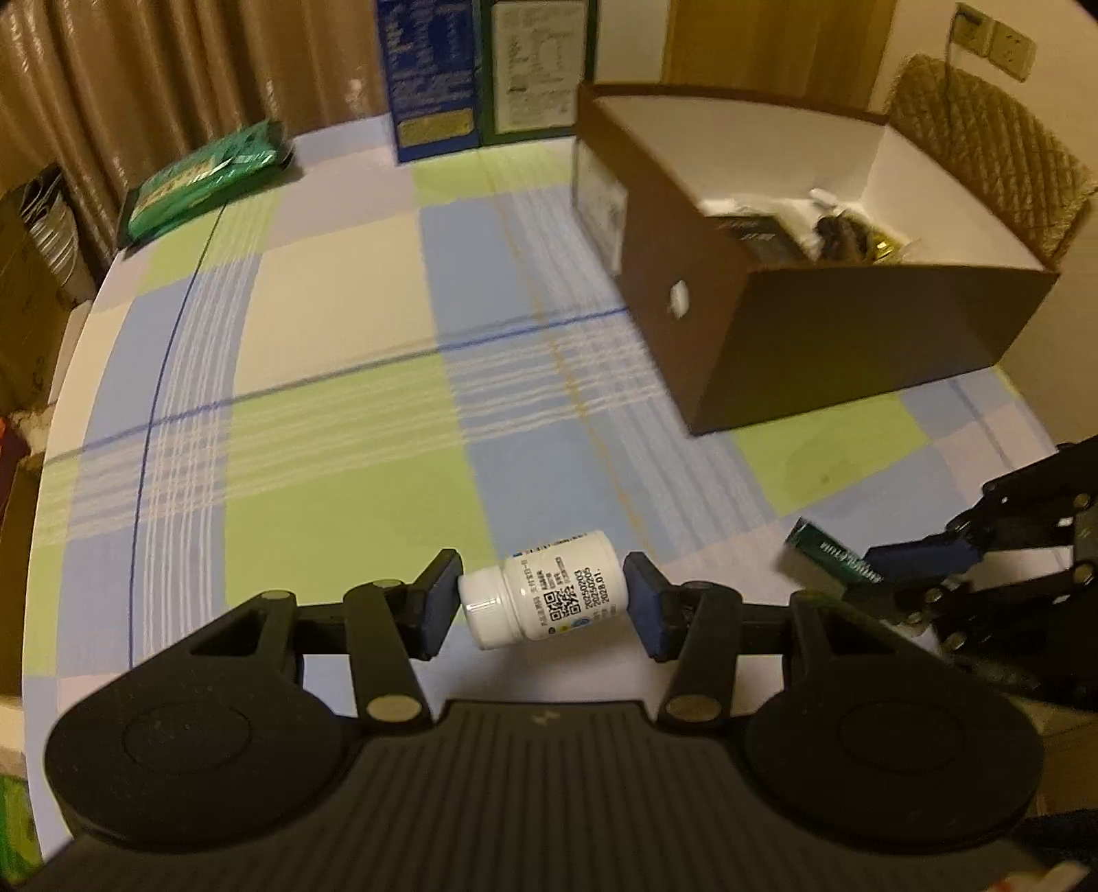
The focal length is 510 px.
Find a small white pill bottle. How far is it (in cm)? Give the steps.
Pixel: (562, 587)
Edges: (465, 614), (622, 569)
Apparent size = sqrt((622 - 465)^2 + (614 - 569)^2) = 163 px
True size ≈ 4.5 cm
Depth = focal length * true size / apparent size = 510 * 4.5 / 163 = 14.1 cm
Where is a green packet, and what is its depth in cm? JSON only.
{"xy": [246, 159], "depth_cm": 40.9}
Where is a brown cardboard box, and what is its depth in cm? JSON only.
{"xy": [768, 342], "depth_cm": 22.1}
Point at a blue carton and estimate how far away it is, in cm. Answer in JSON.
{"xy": [429, 41], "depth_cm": 35.7}
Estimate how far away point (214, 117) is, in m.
0.94
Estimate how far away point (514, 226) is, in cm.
39.1
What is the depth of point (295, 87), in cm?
100.6
